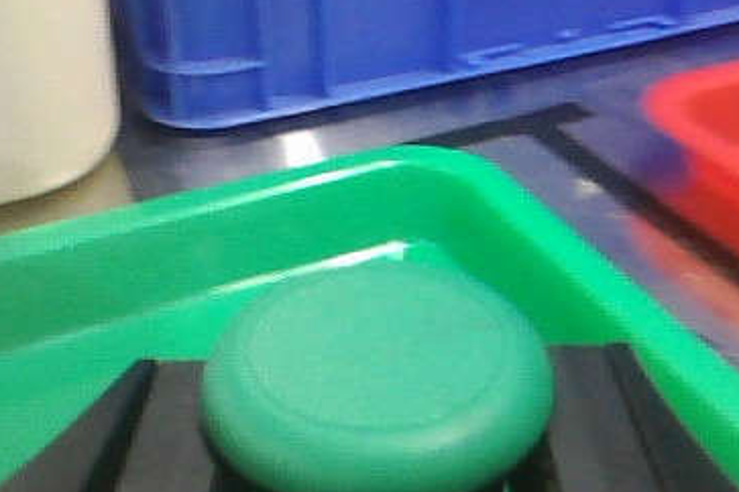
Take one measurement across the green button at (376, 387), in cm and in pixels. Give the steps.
Physical span ≈ 3.7 cm
Edge pixels: (204, 416), (547, 359)
Span in pixels = √((547 − 204)² + (416 − 359)²) = 348 px
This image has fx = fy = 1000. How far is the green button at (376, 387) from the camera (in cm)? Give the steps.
Depth = focal length × physical span / span in pixels = 1000 × 3.7 / 348 = 10.6 cm
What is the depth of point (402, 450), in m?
0.10
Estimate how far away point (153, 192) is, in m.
0.41
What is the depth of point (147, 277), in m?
0.33
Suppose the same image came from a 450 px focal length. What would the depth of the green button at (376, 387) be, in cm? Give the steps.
Depth = focal length × physical span / span in pixels = 450 × 3.7 / 348 = 4.8 cm
